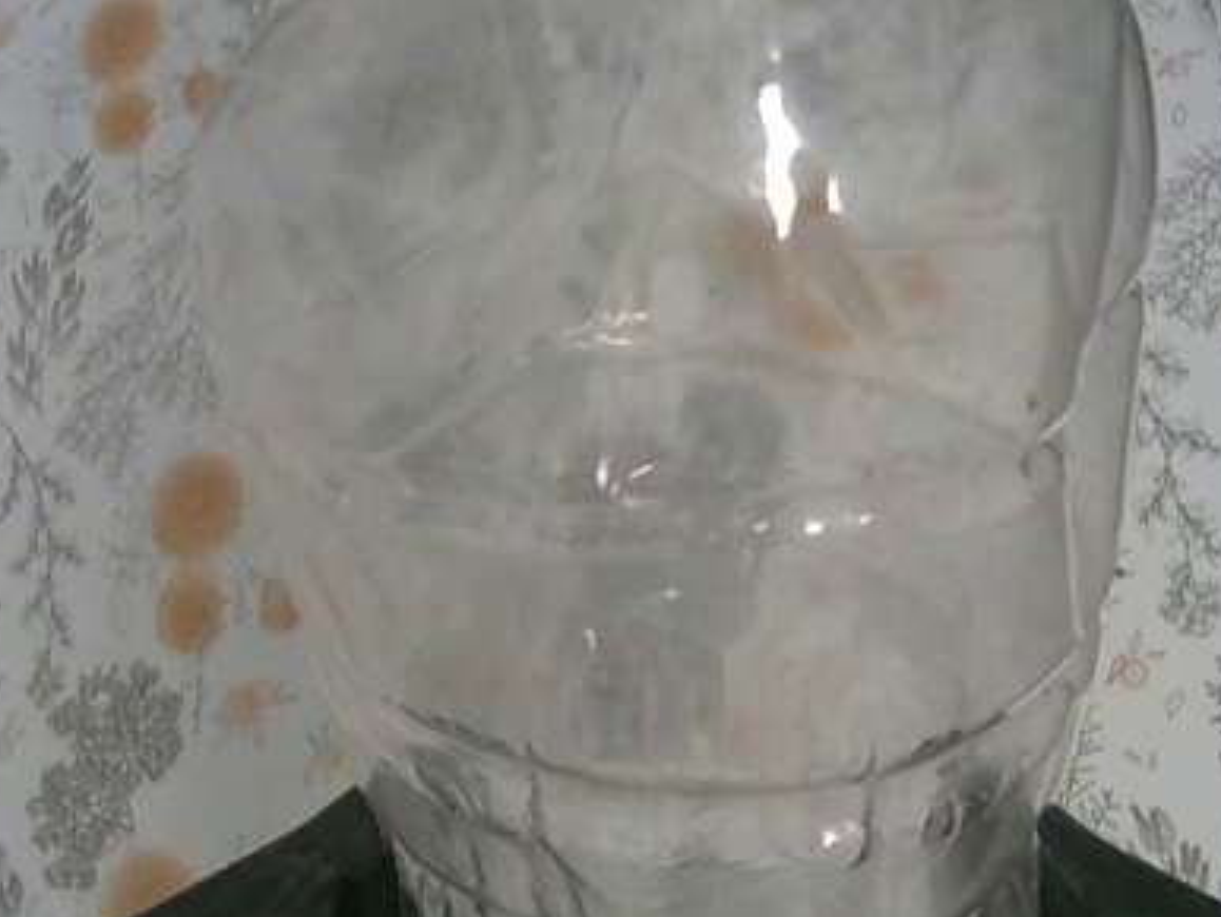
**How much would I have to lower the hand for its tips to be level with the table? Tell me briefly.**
The tips are 9 inches up.

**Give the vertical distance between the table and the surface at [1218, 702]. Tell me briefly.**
Its height is 0 inches.

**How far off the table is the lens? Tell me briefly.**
The camera is at 15 inches.

